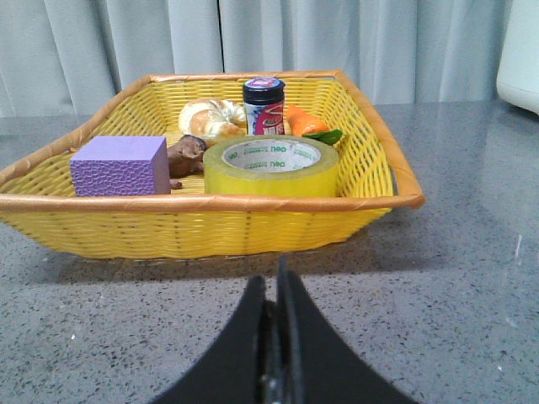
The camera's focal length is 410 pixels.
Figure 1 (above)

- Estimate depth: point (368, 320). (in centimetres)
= 23.9
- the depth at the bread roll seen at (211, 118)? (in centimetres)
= 49.6
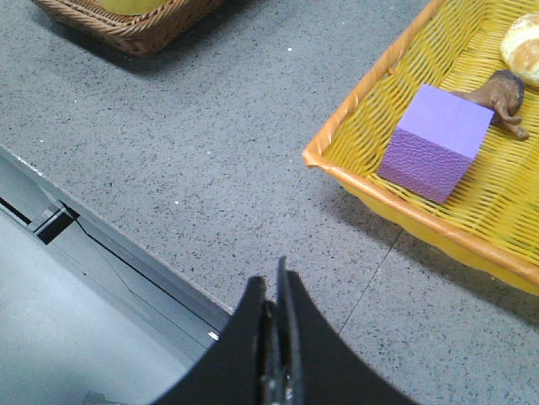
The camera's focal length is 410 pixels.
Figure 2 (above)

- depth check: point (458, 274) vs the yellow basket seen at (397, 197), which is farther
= point (458, 274)
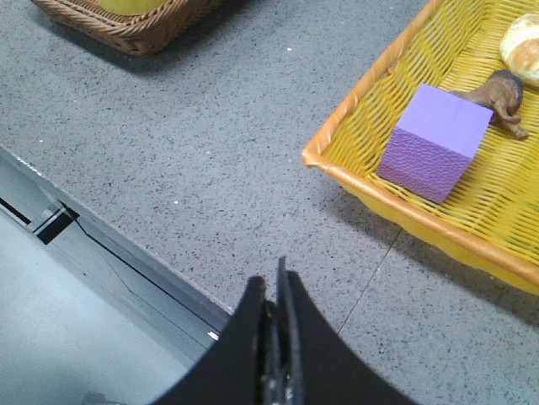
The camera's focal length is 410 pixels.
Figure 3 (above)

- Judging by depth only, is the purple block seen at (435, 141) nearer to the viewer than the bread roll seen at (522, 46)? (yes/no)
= Yes.
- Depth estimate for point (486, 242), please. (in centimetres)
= 25.9
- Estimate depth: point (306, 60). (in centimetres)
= 48.2
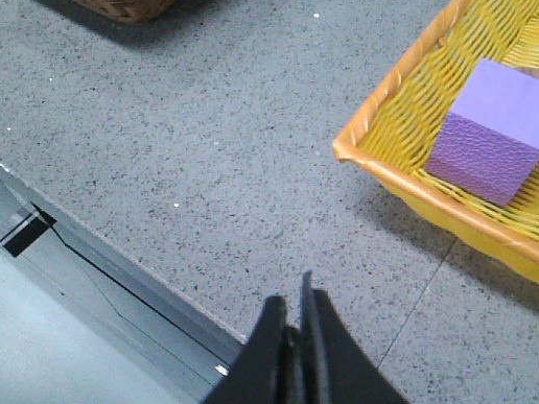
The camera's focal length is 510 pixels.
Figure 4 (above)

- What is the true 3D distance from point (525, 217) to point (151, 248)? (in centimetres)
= 25.2
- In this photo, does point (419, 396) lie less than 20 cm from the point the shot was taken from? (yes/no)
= No.
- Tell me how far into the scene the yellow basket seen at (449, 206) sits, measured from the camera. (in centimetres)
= 27.1
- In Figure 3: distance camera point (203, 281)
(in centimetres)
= 32.9
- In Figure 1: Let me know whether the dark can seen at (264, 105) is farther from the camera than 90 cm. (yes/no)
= No.
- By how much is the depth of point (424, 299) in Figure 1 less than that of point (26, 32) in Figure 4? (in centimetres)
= 24.1
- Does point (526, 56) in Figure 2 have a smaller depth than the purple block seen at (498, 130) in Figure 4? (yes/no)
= No.
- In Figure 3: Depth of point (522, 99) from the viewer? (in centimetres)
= 42.6
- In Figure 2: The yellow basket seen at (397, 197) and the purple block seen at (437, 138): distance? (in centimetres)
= 6.5
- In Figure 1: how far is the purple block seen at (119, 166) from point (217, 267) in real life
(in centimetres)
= 10.6
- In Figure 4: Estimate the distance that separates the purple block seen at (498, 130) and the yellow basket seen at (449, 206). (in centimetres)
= 6.7
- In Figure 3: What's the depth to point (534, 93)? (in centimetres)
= 43.0
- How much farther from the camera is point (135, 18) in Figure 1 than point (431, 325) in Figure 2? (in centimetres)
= 39.8
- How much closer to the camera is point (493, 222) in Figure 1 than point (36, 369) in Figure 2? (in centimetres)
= 74.4
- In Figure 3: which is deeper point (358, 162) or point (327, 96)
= point (327, 96)
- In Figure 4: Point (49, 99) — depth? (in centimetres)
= 44.2
